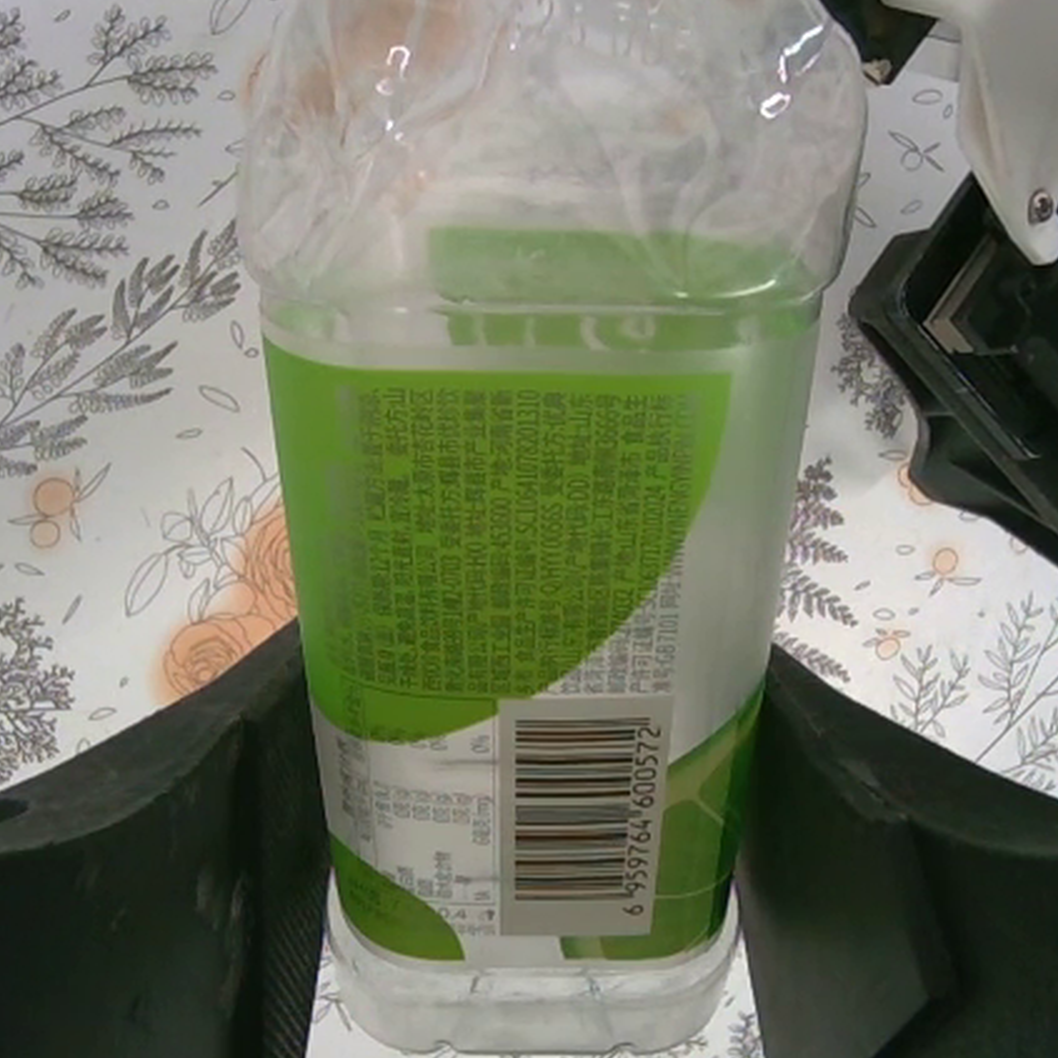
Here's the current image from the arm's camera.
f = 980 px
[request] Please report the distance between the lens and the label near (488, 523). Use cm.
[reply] 8.8 centimetres.
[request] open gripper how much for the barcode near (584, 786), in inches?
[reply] 0.6 inches.
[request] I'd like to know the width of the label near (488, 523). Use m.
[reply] 0.039 metres.
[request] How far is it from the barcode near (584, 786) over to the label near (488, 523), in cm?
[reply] 3.1 centimetres.
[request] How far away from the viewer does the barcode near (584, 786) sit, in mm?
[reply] 100 millimetres.
